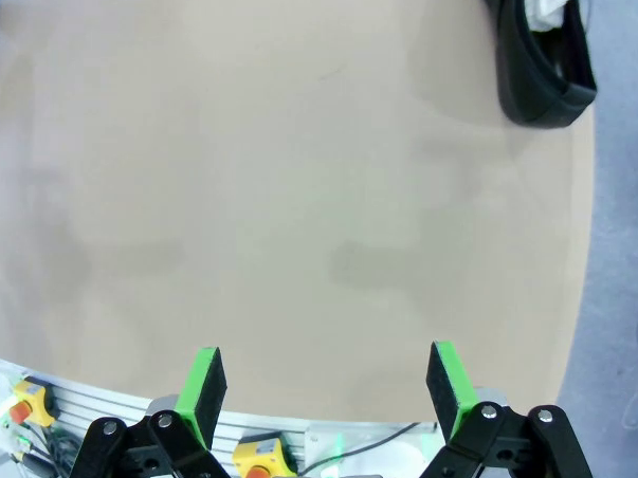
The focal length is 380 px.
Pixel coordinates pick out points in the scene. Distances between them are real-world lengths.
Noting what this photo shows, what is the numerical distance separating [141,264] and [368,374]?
25.7 centimetres

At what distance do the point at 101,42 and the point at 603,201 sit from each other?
1.486 meters

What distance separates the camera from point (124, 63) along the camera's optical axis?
13.18 inches

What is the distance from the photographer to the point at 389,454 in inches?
19.10

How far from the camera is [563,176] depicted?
0.310m

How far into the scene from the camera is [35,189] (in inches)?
14.56

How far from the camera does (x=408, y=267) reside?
0.341 metres

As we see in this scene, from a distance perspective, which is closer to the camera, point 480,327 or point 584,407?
point 480,327

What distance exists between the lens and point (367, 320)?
35.3 centimetres

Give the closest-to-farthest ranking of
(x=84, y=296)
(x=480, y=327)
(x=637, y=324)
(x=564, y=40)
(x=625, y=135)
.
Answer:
(x=564, y=40) < (x=480, y=327) < (x=84, y=296) < (x=625, y=135) < (x=637, y=324)

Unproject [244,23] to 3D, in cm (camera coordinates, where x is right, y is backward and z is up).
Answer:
(-7.0, -31.8, 20.2)

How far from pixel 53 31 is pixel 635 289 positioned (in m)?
1.823

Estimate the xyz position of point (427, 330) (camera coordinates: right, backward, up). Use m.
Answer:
(0.103, -0.348, -0.087)

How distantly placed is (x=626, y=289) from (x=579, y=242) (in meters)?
1.269

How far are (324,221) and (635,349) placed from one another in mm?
1638

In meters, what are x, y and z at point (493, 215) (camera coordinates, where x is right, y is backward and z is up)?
(0.158, -0.325, 0.022)

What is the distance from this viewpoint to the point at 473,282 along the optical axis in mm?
337

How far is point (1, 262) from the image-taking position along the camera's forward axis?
39.5 centimetres

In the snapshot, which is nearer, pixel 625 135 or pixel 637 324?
pixel 625 135

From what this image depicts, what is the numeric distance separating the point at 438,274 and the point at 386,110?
0.154 m

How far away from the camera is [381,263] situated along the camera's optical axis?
0.343 m

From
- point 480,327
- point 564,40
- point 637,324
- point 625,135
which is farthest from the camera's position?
point 637,324

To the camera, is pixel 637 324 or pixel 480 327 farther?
pixel 637 324
